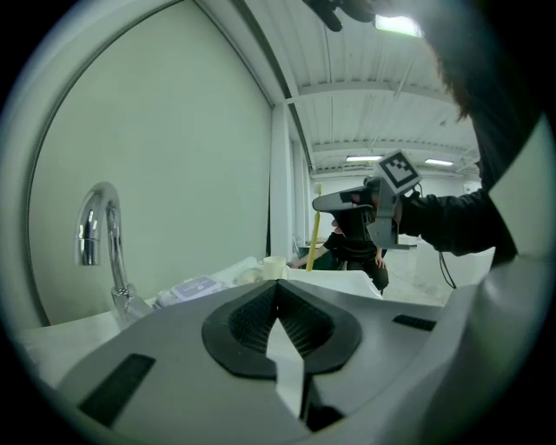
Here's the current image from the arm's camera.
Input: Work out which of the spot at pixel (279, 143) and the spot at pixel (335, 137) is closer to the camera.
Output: The spot at pixel (279, 143)
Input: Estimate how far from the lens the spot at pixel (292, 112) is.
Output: About 174 centimeters
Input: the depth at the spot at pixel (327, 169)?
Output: About 388 centimeters
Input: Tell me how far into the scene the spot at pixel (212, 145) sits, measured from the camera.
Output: About 60 centimeters
